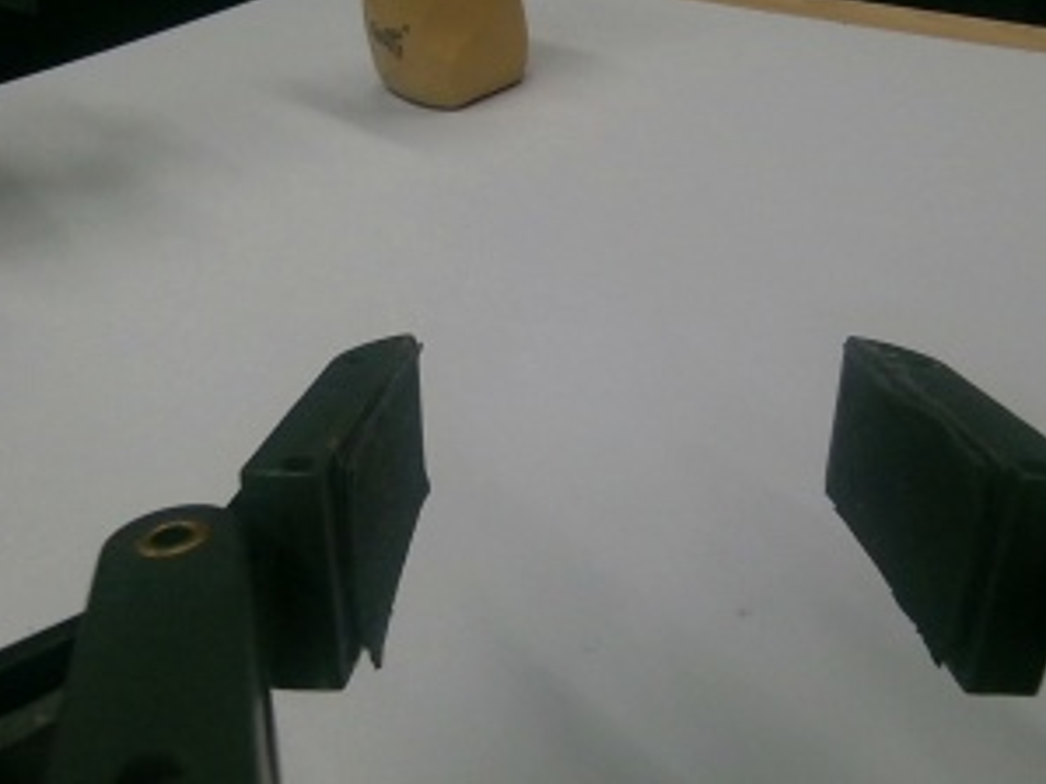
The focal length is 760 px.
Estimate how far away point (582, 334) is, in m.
0.232
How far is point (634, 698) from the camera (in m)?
0.148
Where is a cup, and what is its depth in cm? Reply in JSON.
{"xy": [446, 26], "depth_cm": 34.3}
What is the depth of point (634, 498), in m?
0.184
